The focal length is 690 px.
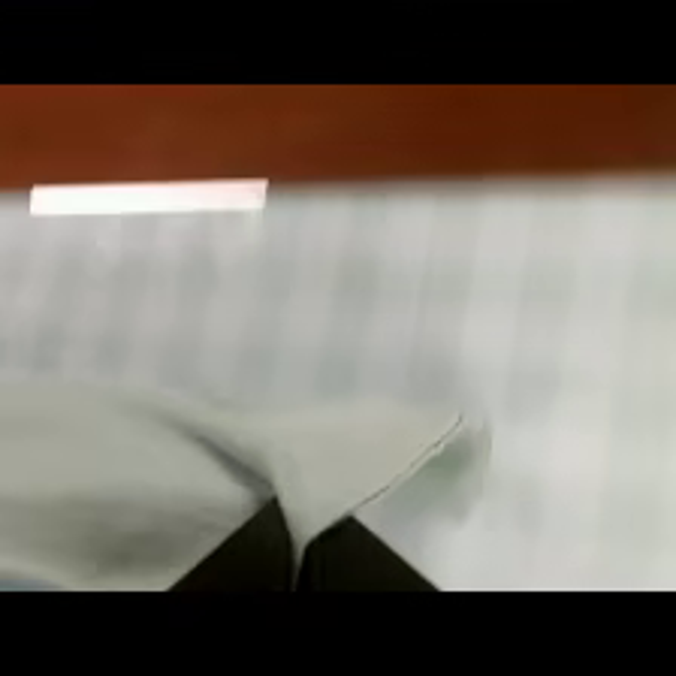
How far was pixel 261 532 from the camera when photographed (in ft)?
0.53

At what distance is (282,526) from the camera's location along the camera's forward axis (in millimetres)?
169

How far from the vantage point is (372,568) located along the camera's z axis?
14.2cm
